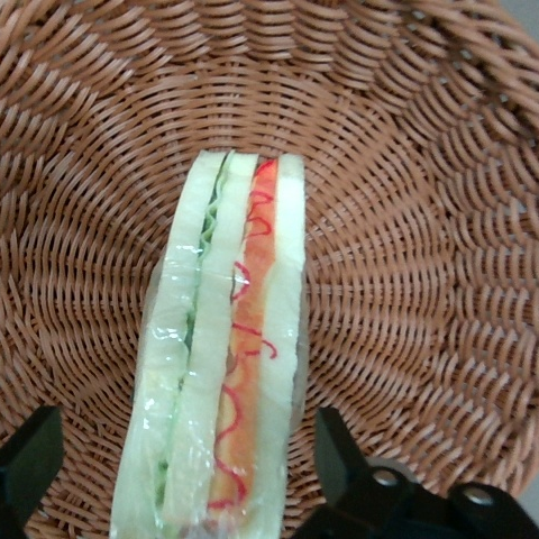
The basket at (32, 225) is located 12.8 cm from the end effector's fingertips.
